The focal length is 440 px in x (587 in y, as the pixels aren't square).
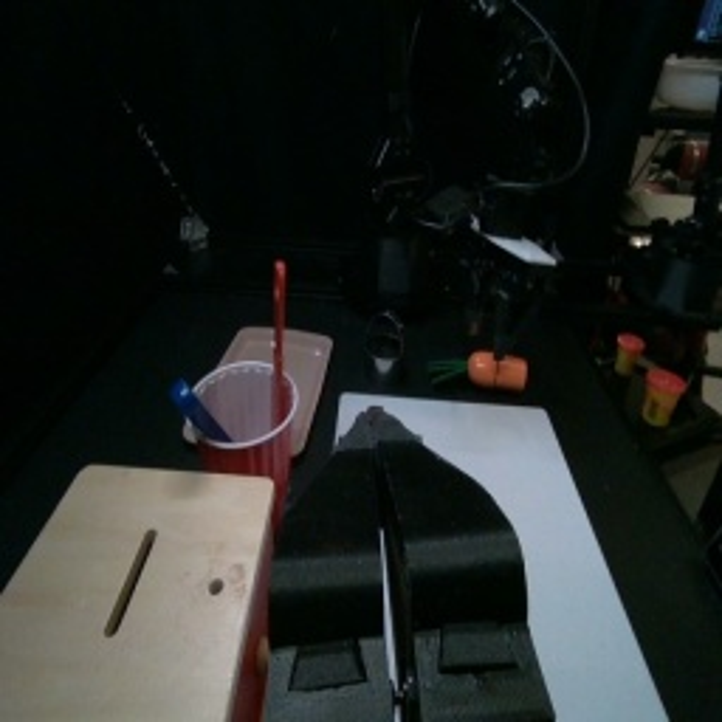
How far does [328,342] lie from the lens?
0.648 m

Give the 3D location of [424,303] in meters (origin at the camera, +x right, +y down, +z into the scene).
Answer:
(0.099, -0.073, 0.710)

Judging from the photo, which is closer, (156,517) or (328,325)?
(156,517)

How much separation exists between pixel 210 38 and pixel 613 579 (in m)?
0.892

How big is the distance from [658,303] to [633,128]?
229mm

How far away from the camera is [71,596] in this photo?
0.256 metres

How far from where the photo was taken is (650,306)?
73.7 centimetres

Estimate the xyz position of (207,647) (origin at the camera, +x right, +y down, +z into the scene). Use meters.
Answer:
(-0.084, 0.115, 0.238)

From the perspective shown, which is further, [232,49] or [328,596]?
[232,49]

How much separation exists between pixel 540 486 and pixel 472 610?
0.446 metres

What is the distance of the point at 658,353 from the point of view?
903 mm

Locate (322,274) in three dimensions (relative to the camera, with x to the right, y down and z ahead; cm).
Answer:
(-7.2, -12.3, 81.2)

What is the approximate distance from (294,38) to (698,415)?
2.925ft

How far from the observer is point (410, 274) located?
717 millimetres

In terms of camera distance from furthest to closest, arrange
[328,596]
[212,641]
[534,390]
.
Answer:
[534,390] → [212,641] → [328,596]

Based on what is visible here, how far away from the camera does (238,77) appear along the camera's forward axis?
2.731 feet

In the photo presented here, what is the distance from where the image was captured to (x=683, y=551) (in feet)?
1.390

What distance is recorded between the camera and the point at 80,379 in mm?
562

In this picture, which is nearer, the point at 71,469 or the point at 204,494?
the point at 204,494

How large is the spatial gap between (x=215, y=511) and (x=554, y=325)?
0.596 metres

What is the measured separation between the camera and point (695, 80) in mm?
902

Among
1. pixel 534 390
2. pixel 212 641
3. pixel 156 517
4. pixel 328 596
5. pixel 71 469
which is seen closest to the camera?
pixel 328 596

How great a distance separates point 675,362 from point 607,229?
0.918 ft
